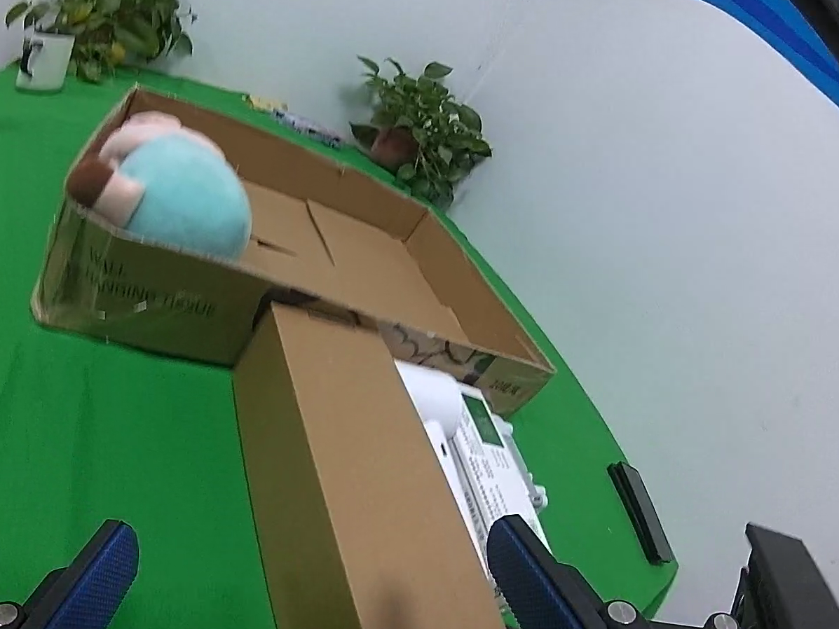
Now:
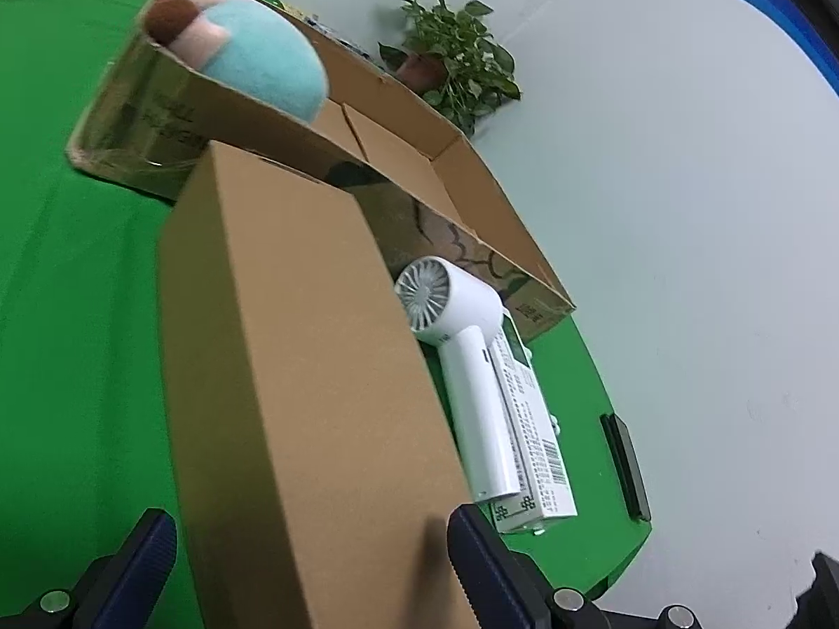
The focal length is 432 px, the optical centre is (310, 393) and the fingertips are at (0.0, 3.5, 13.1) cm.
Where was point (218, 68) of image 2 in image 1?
[139, 221]
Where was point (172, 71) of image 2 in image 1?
[97, 232]
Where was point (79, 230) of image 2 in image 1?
[46, 383]
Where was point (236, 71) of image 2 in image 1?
[156, 221]
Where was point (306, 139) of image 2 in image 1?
[232, 275]
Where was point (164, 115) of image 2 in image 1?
[100, 272]
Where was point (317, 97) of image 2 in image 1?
[242, 229]
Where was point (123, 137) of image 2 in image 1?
[73, 293]
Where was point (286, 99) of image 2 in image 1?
[209, 238]
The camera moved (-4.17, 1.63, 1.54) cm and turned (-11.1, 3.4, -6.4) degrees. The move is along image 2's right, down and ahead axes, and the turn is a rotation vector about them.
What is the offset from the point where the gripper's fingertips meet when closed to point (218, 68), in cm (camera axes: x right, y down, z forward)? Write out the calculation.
Same point in image 1: (139, 221)
Lens distortion: large, but it mostly cancels out here
Corrected for the turn = (139, 221) rotated by (11.1, -3.4, 6.4) degrees = (116, 85)
Shift in x = 116 - 218 = -102 px
Pixels from centre = 116 - 310 = -194 px
Depth = (focal length * move right - pixels from centre * move ahead) / shift = (432 * (-4.17) - (-194) * 1.54) / (-102) = (-1801.44 - (-298.76)) / (-102) = -1502.68 / (-102) = 14.7 cm
Right of the camera: about -4.1 cm
Down from the camera: about -14.4 cm
From the fingertips = (right, down, depth) - fingertips = (-4.1, -14.4, 14.7) - (0.0, 3.5, 13.1) = (-4.1, -17.9, 1.6) cm
If I closed now, would that point be between the fingertips? no
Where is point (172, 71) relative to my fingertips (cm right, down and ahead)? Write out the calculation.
Same point in image 1: (97, 232)
Lens distortion: large, but it mostly cancels out here
Corrected for the turn = (97, 232) rotated by (11.1, -3.4, 6.4) degrees = (66, 92)
Shift in x = 66 - 172 = -106 px
Pixels from centre = 66 - 310 = -244 px
Depth = (focal length * move right - pixels from centre * move ahead) / shift = (432 * (-4.17) - (-244) * 1.54) / (-106) = (-1801.44 - (-375.76)) / (-106) = -1425.68 / (-106) = 13.4 cm
Right of the camera: about -5.7 cm
Down from the camera: about -13.3 cm
From the fingertips = (right, down, depth) - fingertips = (-5.7, -13.3, 13.4) - (0.0, 3.5, 13.1) = (-5.7, -16.8, 0.3) cm
If I closed now, would that point be between the fingertips? no
